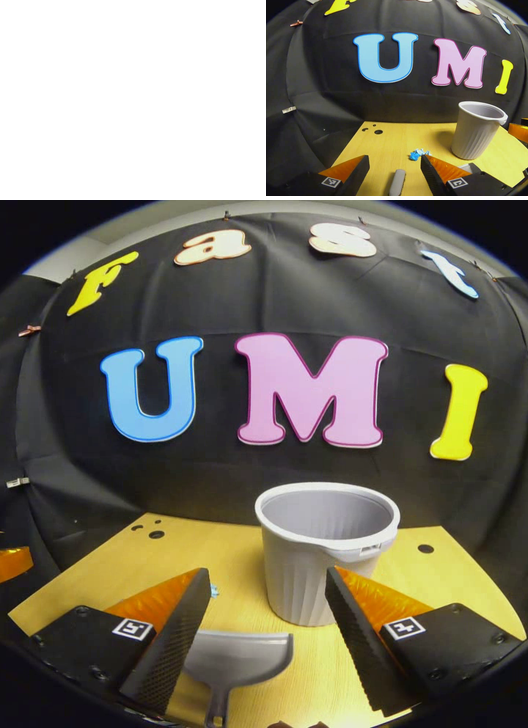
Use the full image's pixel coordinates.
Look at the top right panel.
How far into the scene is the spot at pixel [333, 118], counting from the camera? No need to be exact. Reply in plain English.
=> Maybe 67cm.
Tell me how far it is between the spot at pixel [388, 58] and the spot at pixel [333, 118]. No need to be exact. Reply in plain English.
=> It comes to 57cm.
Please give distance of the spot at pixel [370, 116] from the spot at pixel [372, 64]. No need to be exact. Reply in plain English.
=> ~37cm
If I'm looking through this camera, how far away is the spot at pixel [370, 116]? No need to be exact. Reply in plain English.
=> Its depth is about 72cm.
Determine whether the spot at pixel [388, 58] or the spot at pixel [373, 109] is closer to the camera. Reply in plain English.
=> It's the spot at pixel [388, 58].
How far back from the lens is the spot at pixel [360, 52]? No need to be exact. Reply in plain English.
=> Its depth is about 57cm.
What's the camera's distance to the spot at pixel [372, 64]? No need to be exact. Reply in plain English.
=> It's about 59cm away.
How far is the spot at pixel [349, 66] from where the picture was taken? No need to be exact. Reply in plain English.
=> Around 60cm.
